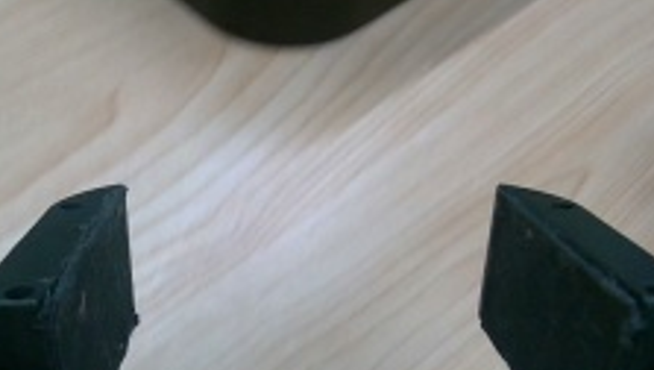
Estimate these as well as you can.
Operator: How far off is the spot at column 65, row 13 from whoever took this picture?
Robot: approx. 25.0 centimetres
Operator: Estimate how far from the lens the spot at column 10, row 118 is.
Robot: approx. 21.5 centimetres
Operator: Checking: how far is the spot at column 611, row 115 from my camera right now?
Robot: approx. 24.3 centimetres
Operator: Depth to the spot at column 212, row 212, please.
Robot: approx. 20.0 centimetres
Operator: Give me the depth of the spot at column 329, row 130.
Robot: approx. 22.6 centimetres
